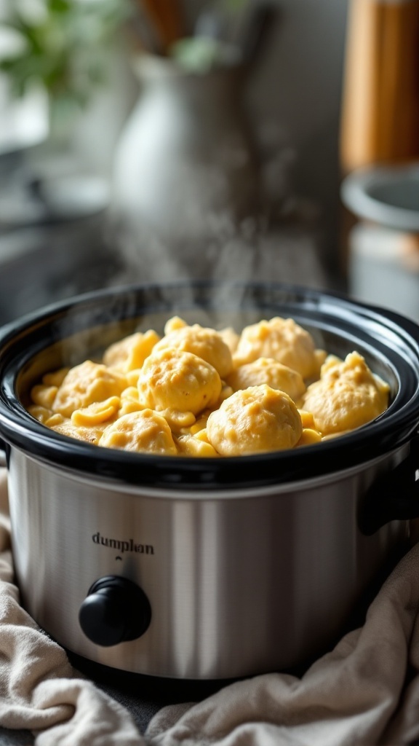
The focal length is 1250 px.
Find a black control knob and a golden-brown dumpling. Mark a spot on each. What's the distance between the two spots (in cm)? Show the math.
Black control knob: pixel (114, 611), depth ≈ 72.8 cm
Golden-brown dumpling: pixel (254, 422), depth ≈ 75.7 cm
Gap across the image ≈ 13.7 cm
Depth gap = 75.7 - 72.8 = 2.9 cm
Total distance = sqrt(gap across the image^2 + depth gap^2) = sqrt(13.7^2 + 2.9^2) = 14.0 cm
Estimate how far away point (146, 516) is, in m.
0.730
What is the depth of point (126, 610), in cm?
73.5
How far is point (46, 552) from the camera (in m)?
0.782
